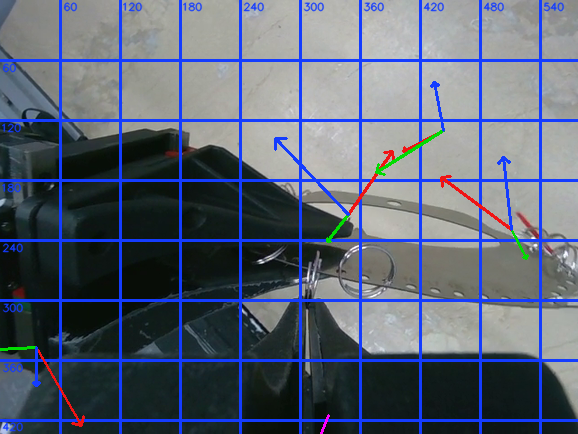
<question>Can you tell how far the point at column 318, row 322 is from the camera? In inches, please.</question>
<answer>The camera is 4.2 inches from the point at column 318, row 322.</answer>
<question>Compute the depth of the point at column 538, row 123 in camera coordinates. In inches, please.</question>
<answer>The camera is 13.4 inches from the point at column 538, row 123.</answer>
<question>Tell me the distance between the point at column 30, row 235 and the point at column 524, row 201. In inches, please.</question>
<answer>It comes to 14.5 inches.</answer>
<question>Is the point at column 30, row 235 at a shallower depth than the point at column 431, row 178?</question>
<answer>Yep</answer>
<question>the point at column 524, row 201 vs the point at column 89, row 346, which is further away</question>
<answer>I'd go with the point at column 524, row 201.</answer>
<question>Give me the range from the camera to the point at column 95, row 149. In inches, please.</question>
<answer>It's roughly 5.5 inches from the lens.</answer>
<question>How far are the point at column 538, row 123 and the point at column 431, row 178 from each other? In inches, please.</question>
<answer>Just about 4.1 inches.</answer>
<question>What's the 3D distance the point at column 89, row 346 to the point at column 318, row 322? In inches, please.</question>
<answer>Around 3.0 inches.</answer>
